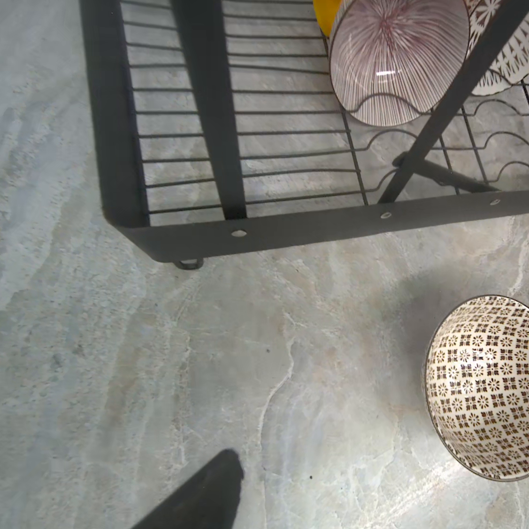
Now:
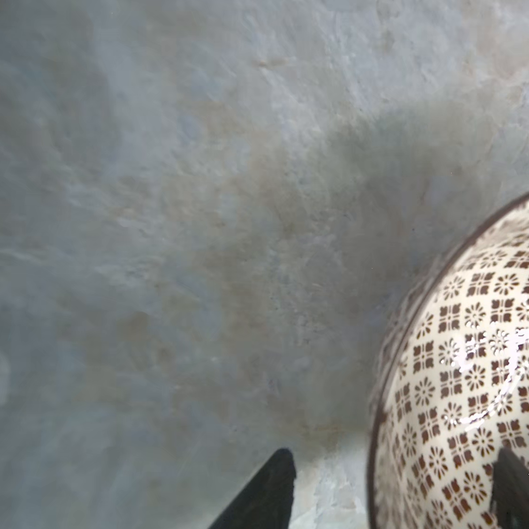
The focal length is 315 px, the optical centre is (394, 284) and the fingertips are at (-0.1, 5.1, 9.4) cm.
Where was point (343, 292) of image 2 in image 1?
[405, 343]
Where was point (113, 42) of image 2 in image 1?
[333, 257]
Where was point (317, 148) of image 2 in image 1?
[395, 286]
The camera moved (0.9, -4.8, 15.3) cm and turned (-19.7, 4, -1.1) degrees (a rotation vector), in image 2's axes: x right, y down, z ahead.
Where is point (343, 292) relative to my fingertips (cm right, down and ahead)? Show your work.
In image 1: (405, 343)
Lens distortion: small, but non-square pixels can throw off triangulation
Estimated depth ≈ 11.6 cm
Right of the camera = (x − centre x) × depth / focal length = (343 − 394) × 11.6 / 315 = -1.9 cm
Down from the camera = (y − centre y) × depth / focal length = (292 − 284) × 11.6 / 315 = 0.3 cm
From the fingertips = (right, down, depth) − fingertips = (-1.9, 0.3, 11.6) − (-0.1, 5.1, 9.4) = (-1.8, -4.8, 2.2) cm
Would the fingertips close on that exact spot? no
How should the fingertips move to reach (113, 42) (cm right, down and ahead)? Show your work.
In image 1: (333, 257)
Lens distortion: small
With the camera's turn undone = (333, 257) rotated by (19.7, -4, 1.1) degrees = (304, 137)
Disparity in x = 304 − 113 = 191 px
Pixels from centre = 304 − 394 = -90 px
Depth = (focal length × move right − pixels from centre × move ahead) / disparity = (315 × 0.9 − (-90) × 15.3) / 191 = (283.5 − (-1377)) / 191 = 1660.5 / 191 = 8.7 cm
Right of the camera ≈ -7.7 cm
Down from the camera ≈ -6.3 cm
From the fingertips = (right, down, depth) − fingertips = (-7.7, -6.3, 8.7) − (-0.1, 5.1, 9.4) = (-7.6, -11.4, -0.7) cm
Would the fingertips close on that exact spot? no
